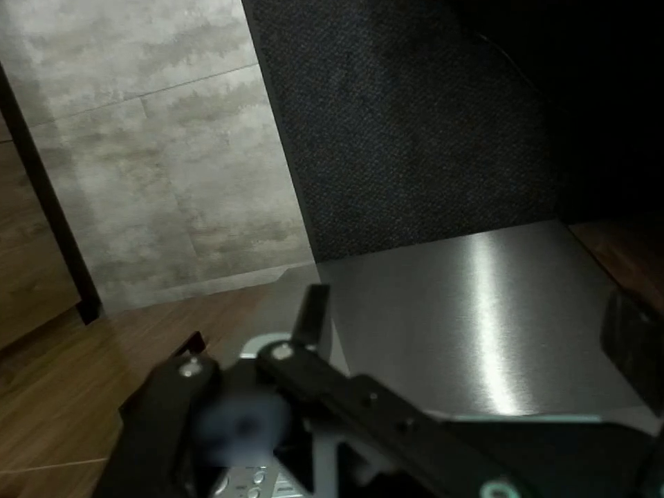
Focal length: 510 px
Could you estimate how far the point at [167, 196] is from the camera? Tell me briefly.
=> Depth: 123.6 centimeters.
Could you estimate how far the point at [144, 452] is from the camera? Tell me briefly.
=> Depth: 8.6 centimeters.
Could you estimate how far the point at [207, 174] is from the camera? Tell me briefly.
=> Depth: 119.8 centimeters.
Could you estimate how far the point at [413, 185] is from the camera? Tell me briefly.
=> Depth: 110.8 centimeters.
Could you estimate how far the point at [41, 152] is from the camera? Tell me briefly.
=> Depth: 126.0 centimeters.
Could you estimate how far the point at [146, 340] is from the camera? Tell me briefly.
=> Depth: 100.1 centimeters.
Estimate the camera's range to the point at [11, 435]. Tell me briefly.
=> Approximately 75.9 centimeters.
